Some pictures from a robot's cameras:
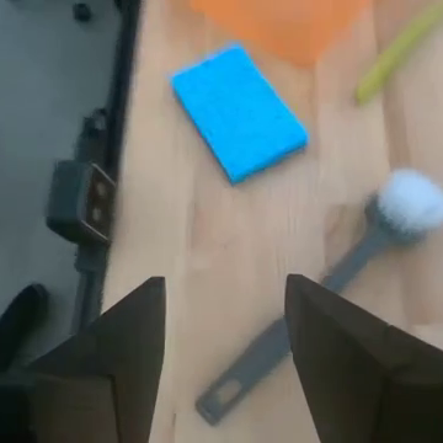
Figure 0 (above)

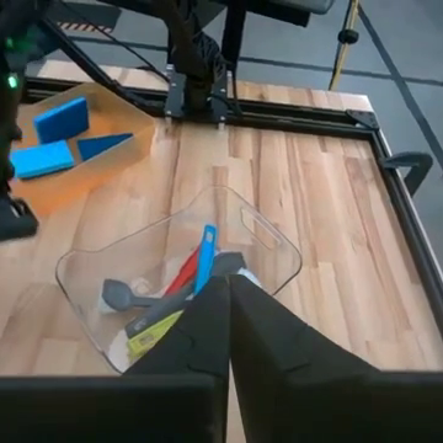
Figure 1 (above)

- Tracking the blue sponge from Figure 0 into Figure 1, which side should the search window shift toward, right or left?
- Left.
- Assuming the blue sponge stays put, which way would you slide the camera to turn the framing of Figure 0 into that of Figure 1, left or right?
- Right.
